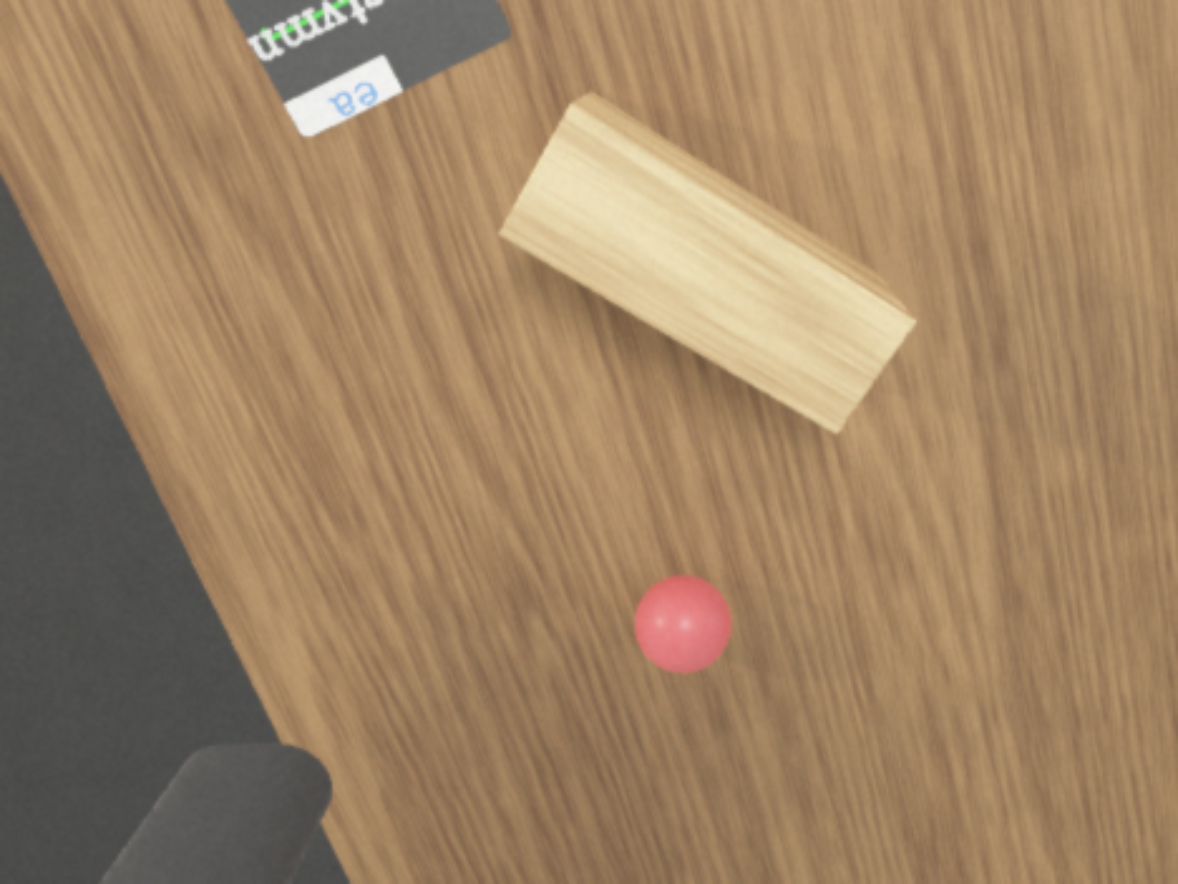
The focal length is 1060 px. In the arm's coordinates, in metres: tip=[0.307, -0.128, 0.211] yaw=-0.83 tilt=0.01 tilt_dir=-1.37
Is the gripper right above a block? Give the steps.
Block: pixel (708, 263)
Spot straight below the gripper: (729, 252)
Offset right in the picture ≈ -0.007 m
Offset up in the picture ≈ -0.003 m
Picture right, in the arm's axes = (cos(yaw), sin(yaw)) = (cos(-0.83), sin(-0.83)) = (0.675, -0.738)
Picture up, in the arm's axes = (-sin(yaw), cos(yaw)) = (0.738, 0.675)
Move = offset right · picture right + offset up · picture up = -0.007 · (0.675, -0.738) + (-0.003) · (0.738, 0.675) = (-0.007, 0.003) m
Goal = tip + move = (0.307, -0.128) + (-0.007, 0.003) = (0.300, -0.125) m
Length of the move = √((-0.007)² + 0.003²) = 0.008 m
Lined up (within 0.02 m)? 0.008 < 0.02, so yes
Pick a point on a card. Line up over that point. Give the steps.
Card: pixel (361, 36)
Spot straight below the gripper: (729, 252)
Offset right in the picture ≈ -0.127 m
Offset up in the picture ≈ 0.065 m
Picture right, in the arm's axes = (cos(yaw), sin(yaw)) = (cos(-0.83), sin(-0.83)) = (0.675, -0.738)
Picture up, in the arm's axes = (-sin(yaw), cos(yaw)) = (0.738, 0.675)
Move = offset right · picture right + offset up · picture up = -0.127 · (0.675, -0.738) + 0.065 · (0.738, 0.675) = (-0.038, 0.138) m
Goal = tip + move = (0.307, -0.128) + (-0.038, 0.138) = (0.269, 0.010) m
Length of the move = √((-0.038)² + 0.138²) = 0.143 m
Lined up to begin with (within 0.02 m)? 0.143 ≥ 0.02, so no
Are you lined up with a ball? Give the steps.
Ball: pixel (683, 623)
Spot straight below the gripper: (729, 252)
Offset right in the picture ≈ -0.019 m
Offset up in the picture ≈ -0.154 m
Picture right, in the arm's axes = (cos(yaw), sin(yaw)) = (cos(-0.83), sin(-0.83)) = (0.675, -0.738)
Picture up, in the arm's axes = (-sin(yaw), cos(yaw)) = (0.738, 0.675)
Move = offset right · picture right + offset up · picture up = -0.019 · (0.675, -0.738) + (-0.154) · (0.738, 0.675) = (-0.126, -0.090) m
Goal = tip + move = (0.307, -0.128) + (-0.126, -0.090) = (0.181, -0.218) m
Length of the move = √((-0.126)² + (-0.090)²) = 0.155 m
Lined up (within 0.02 m)? 0.155 ≥ 0.02, so no
